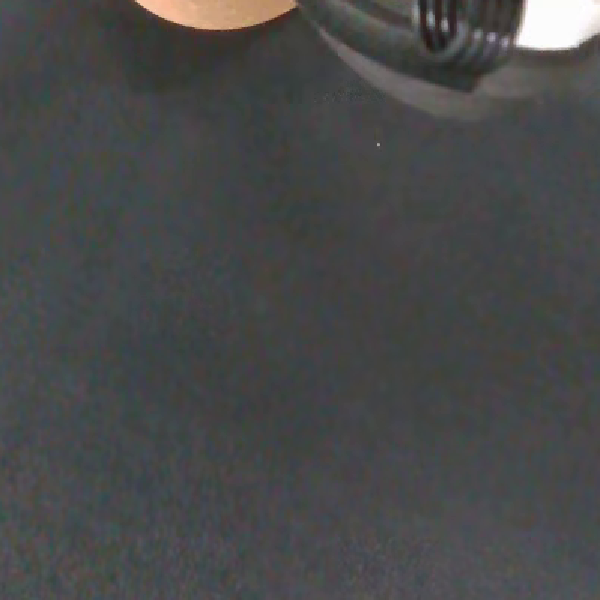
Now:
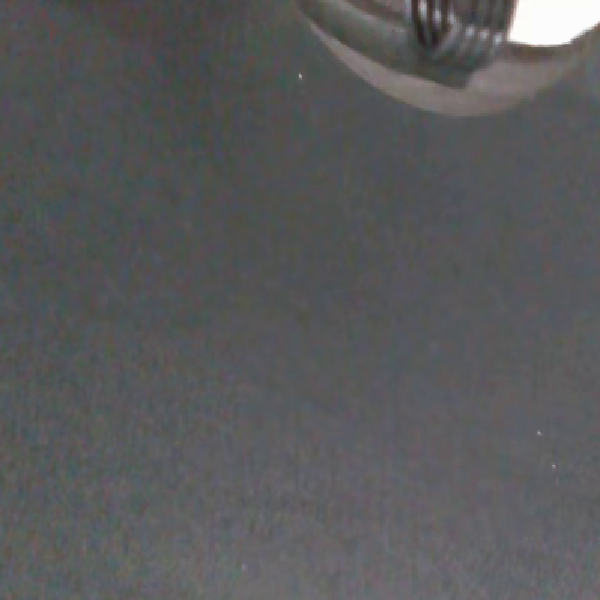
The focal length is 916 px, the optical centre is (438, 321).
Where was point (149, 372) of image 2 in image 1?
[224, 466]
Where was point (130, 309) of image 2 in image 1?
[206, 397]
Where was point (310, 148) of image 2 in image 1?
[393, 216]
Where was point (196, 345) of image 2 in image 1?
[274, 434]
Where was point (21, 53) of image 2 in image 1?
[108, 146]
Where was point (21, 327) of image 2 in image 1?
[97, 420]
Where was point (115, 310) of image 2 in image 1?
[190, 399]
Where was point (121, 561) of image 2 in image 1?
out of view
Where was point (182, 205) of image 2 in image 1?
[261, 284]
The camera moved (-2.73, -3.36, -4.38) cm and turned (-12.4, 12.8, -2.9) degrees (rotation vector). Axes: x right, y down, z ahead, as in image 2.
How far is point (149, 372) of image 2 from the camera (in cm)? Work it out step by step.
Match in image 1: (224, 466)
Lens distortion: small
Corrected for the turn = (224, 466) rotated by (12.4, -12.8, 2.9) degrees = (-8, 252)
Disparity in x = -8 - 149 = -157 px
Pixels from centre = -8 - 438 = -446 px
Depth = (focal length × move right - pixels from centre × move ahead) / disparity = (916 × (-2.73) - (-446) × (-4.38)) / (-157) = (-2500.68 - 1953.48) / (-157) = -4454.16 / (-157) = 28.4 cm
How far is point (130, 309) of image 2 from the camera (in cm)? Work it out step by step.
Match in image 1: (206, 397)
Lens distortion: small
Corrected for the turn = (206, 397) rotated by (12.4, -12.8, 2.9) degrees = (-31, 176)
Disparity in x = -31 - 130 = -161 px
Pixels from centre = -31 - 438 = -469 px
Depth = (focal length × move right - pixels from centre × move ahead) / disparity = (916 × (-2.73) - (-469) × (-4.38)) / (-161) = (-2500.68 - 2054.22) / (-161) = -4554.9 / (-161) = 28.3 cm
